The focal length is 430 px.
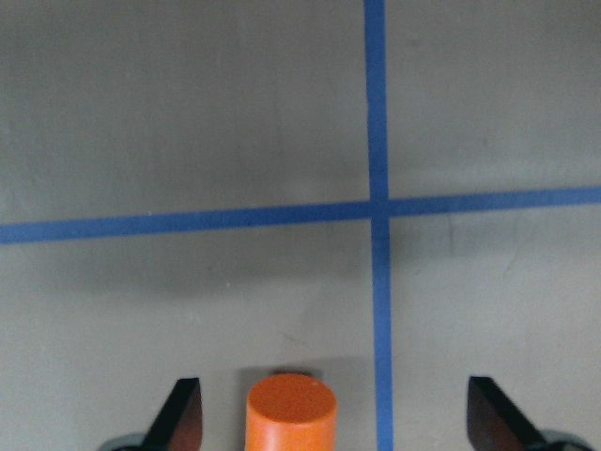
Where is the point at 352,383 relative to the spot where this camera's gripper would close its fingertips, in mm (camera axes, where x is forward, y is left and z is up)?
(86, -15, -32)

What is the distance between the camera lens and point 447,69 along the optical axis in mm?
216

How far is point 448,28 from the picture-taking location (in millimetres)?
212

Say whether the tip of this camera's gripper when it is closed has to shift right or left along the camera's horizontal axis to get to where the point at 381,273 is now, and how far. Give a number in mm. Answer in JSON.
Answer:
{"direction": "right", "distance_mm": 30}

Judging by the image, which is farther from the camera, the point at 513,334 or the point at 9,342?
the point at 513,334

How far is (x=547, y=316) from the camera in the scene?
251 millimetres

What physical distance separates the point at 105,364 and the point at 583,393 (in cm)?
28.0

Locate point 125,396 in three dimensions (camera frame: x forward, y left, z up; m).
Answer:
(0.233, 0.097, -0.093)

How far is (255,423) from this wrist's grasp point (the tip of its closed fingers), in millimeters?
69

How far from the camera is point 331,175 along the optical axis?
0.725ft

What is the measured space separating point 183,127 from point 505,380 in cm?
23.0

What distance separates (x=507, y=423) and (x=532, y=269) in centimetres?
15.0

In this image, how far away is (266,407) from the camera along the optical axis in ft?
0.693

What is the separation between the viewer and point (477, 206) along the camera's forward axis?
23.3 cm

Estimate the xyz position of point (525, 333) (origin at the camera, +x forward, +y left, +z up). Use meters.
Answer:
(0.252, -0.128, -0.063)

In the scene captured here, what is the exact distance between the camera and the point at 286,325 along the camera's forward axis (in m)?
0.235

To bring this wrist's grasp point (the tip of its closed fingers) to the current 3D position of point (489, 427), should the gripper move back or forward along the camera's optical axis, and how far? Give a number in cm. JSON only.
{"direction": "back", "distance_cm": 3.3}

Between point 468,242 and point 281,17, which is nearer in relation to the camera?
point 281,17

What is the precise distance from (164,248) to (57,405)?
0.104 metres

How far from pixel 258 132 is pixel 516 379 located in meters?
0.206

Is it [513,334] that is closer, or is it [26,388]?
[26,388]

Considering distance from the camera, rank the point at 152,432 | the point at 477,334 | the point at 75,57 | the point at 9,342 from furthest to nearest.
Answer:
the point at 477,334, the point at 9,342, the point at 75,57, the point at 152,432

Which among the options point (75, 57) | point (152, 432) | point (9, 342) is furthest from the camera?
point (9, 342)

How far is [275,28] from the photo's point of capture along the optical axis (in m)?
0.204

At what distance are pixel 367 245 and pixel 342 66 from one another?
0.300ft

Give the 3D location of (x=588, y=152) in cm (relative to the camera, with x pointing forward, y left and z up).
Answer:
(23.4, -15.3, 3.9)

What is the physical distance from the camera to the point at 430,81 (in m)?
0.217
